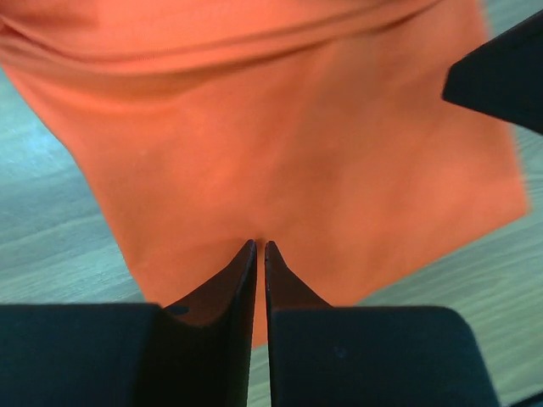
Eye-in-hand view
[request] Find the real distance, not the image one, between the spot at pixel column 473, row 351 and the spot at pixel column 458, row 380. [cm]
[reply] 0.4 centimeters
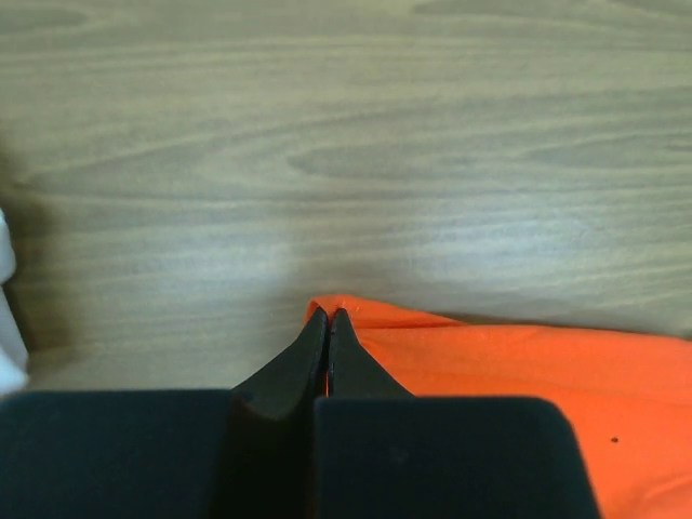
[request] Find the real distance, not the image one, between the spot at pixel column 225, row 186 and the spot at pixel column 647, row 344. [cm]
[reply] 21.9 centimeters
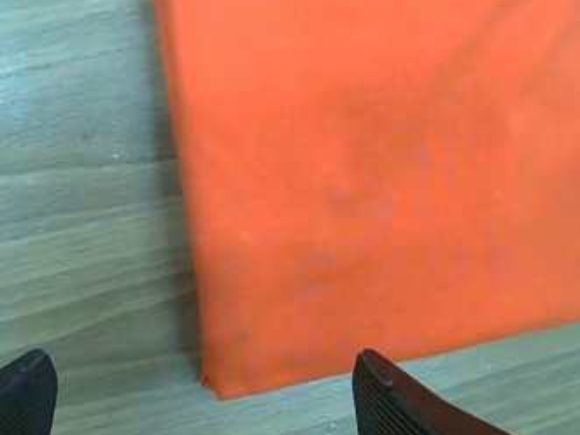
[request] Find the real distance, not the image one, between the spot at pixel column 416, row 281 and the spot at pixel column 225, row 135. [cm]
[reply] 7.4 centimeters
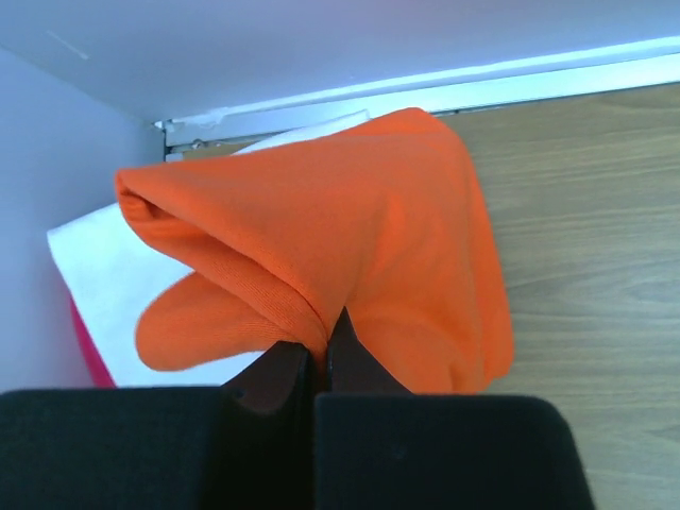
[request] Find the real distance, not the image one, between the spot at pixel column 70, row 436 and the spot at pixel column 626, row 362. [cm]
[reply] 33.2 centimeters
